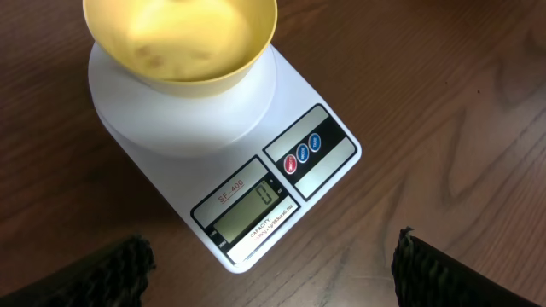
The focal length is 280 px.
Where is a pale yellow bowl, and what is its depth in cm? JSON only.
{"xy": [188, 43], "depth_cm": 21.2}
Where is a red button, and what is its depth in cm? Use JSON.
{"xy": [291, 162], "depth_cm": 22.6}
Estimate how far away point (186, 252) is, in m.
0.212
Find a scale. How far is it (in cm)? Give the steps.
Position in the image: (243, 153)
Edges: (148, 177), (284, 58)
Apparent size = sqrt((284 - 148)**2 + (177 - 58)**2) = 181 px
Physical size ~ 15.0 cm
Distance = focal length * physical size / apparent size = 280 * 15.0 / 181 = 23.2 cm
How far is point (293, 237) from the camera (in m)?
0.228
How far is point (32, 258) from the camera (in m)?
0.195
